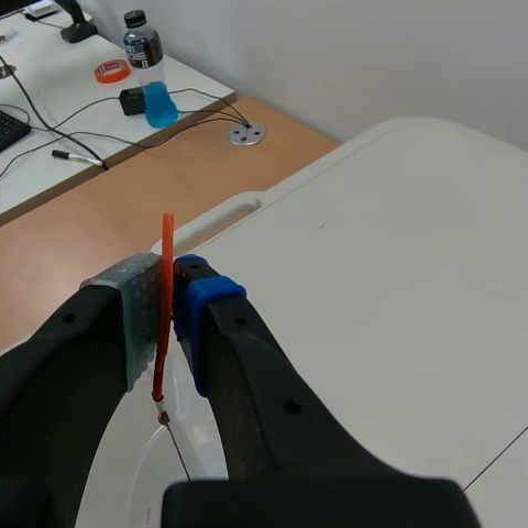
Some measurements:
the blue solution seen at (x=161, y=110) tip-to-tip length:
8.9 cm
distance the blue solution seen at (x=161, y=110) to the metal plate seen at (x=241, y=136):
18.4 cm
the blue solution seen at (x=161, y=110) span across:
5.8 cm
